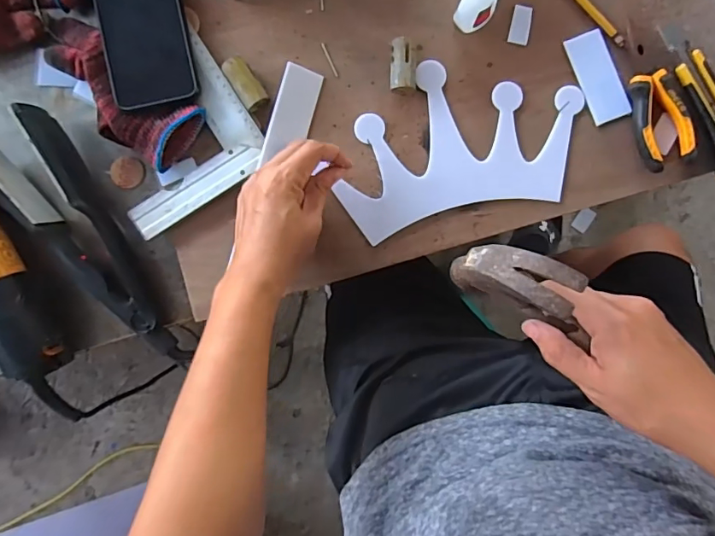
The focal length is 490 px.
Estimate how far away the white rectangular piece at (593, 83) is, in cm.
50.2
